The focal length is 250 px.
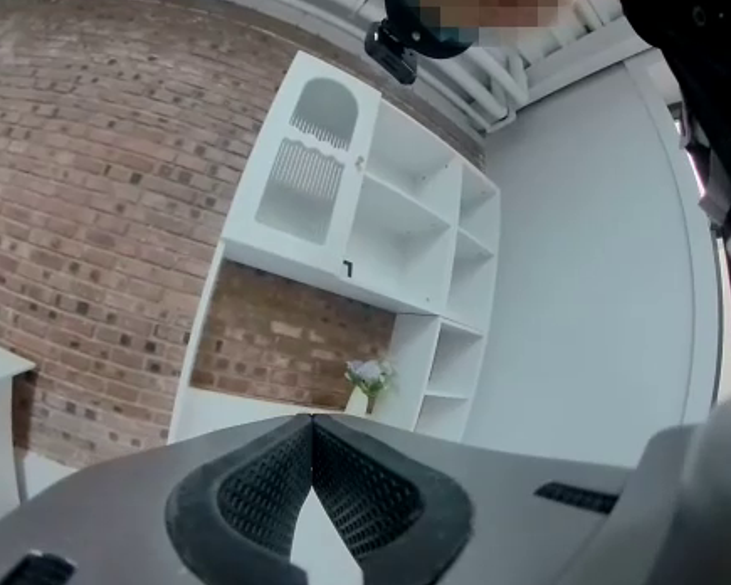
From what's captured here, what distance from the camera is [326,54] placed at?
39.19 inches

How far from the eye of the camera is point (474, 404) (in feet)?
4.279

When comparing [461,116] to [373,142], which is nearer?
[373,142]

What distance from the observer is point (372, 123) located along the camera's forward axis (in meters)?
0.702

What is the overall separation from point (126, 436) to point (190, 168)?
0.963 m

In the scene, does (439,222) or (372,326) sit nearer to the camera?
(439,222)

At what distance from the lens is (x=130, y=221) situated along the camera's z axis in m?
0.576

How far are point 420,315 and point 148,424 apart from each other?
40.39 inches

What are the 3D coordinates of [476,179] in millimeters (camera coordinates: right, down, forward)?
(495, -483, 1044)

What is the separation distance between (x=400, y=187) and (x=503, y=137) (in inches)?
42.24

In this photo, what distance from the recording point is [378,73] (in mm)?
1170

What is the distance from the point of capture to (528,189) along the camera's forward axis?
133.6cm

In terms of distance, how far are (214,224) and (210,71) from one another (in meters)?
0.684

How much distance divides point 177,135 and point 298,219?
62.8cm

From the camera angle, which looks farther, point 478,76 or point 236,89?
point 478,76

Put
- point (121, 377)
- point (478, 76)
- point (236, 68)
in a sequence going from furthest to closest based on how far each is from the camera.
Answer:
point (478, 76), point (236, 68), point (121, 377)

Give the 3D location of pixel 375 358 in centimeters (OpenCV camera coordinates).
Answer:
(4.7, 28.2, 107.4)

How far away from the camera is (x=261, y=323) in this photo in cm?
81.4

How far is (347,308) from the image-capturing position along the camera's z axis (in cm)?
100.0

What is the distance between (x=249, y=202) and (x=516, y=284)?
4.395 ft

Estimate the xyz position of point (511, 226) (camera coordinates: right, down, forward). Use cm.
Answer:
(84.9, -37.1, 139.2)

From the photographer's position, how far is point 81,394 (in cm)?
46.7

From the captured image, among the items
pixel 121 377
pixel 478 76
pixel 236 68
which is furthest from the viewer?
pixel 478 76
